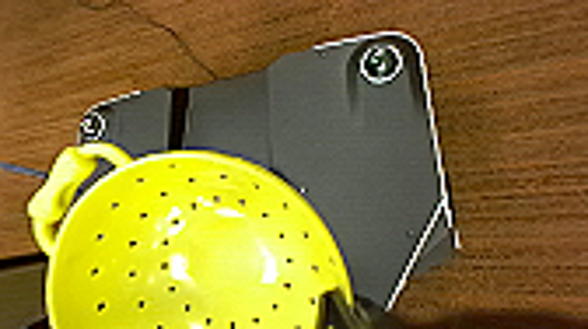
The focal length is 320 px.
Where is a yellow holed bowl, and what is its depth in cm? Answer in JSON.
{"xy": [197, 246], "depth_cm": 14.6}
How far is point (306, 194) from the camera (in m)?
0.441
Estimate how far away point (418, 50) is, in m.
0.425
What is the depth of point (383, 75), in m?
0.430
